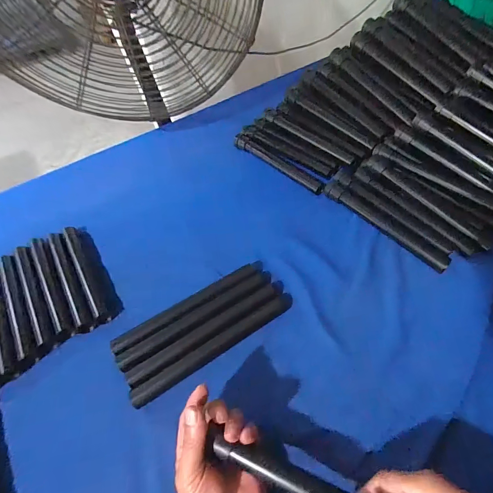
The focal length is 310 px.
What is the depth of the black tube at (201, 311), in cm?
44.4
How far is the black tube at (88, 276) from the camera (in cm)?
51.8
